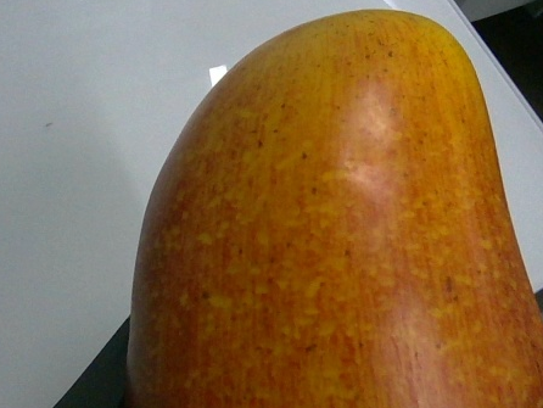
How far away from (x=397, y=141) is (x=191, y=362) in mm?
37

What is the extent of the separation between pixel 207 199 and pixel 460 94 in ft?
0.126

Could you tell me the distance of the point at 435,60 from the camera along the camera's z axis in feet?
0.224

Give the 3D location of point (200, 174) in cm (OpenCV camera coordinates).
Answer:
(-0.9, -0.4, 6.5)

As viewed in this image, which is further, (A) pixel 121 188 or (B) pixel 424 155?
(A) pixel 121 188

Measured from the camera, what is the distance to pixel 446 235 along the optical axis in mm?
60

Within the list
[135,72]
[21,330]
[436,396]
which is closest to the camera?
[436,396]

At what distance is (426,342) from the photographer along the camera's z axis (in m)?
0.057

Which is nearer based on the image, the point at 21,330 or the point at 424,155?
the point at 424,155

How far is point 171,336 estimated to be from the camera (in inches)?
2.37

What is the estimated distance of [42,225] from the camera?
18.6 centimetres

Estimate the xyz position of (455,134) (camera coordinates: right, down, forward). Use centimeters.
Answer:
(2.5, -0.9, 6.5)

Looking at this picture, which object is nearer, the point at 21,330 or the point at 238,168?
the point at 238,168

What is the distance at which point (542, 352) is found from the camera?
0.064 m

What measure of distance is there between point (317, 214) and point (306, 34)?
0.029m

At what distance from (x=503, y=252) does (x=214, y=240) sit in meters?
0.038

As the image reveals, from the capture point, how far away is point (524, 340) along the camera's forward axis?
2.44 inches

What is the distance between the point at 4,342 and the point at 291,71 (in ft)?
0.514

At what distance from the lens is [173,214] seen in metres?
0.066

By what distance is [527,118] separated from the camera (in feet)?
0.825

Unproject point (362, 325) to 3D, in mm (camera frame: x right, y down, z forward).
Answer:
(10, 14, 56)

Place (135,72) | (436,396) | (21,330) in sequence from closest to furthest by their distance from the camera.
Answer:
(436,396)
(21,330)
(135,72)

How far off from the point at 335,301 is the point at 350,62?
32 mm
